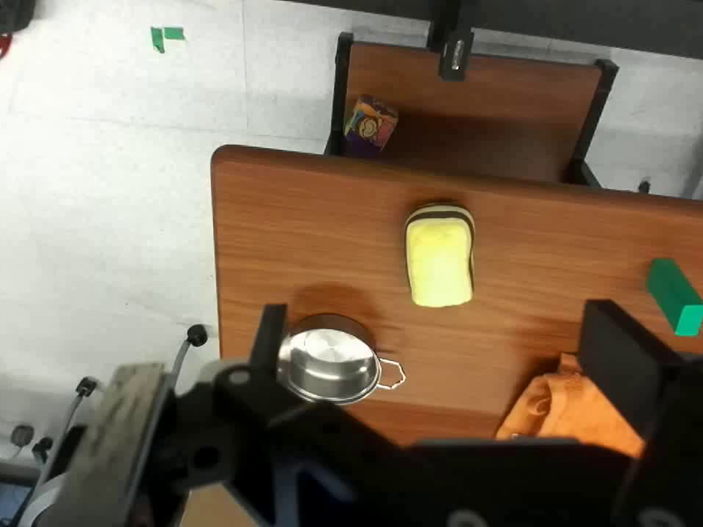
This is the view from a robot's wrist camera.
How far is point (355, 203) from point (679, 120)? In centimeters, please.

98.1

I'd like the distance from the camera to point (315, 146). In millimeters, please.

1214

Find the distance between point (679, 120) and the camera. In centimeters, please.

111.7

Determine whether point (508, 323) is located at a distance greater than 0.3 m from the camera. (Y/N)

Y.

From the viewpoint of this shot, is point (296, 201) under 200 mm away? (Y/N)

N.

